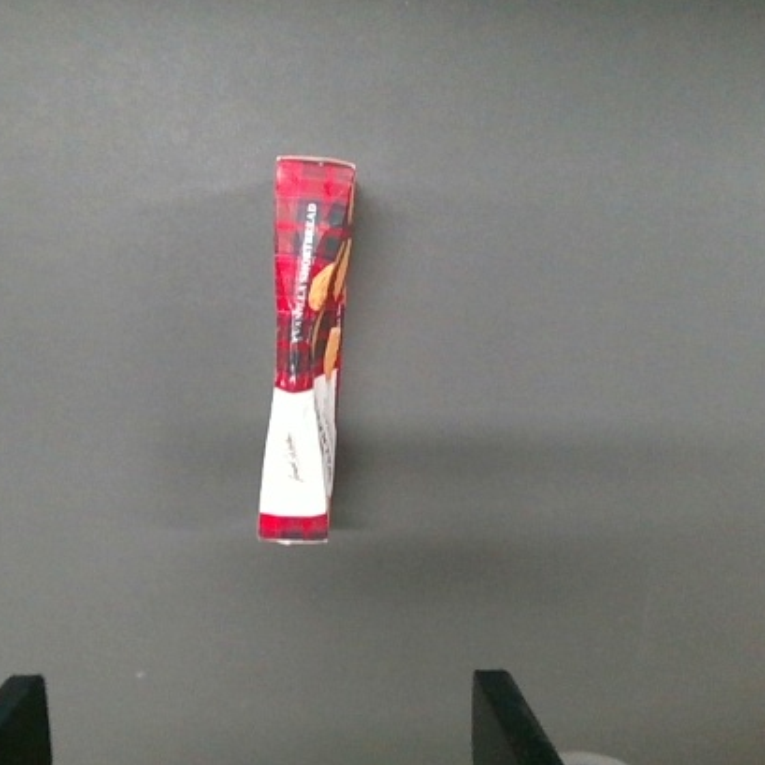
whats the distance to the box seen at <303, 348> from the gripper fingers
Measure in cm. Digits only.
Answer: 24.7
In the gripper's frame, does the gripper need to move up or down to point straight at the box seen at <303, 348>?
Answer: up
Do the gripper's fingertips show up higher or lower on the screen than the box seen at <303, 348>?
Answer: lower
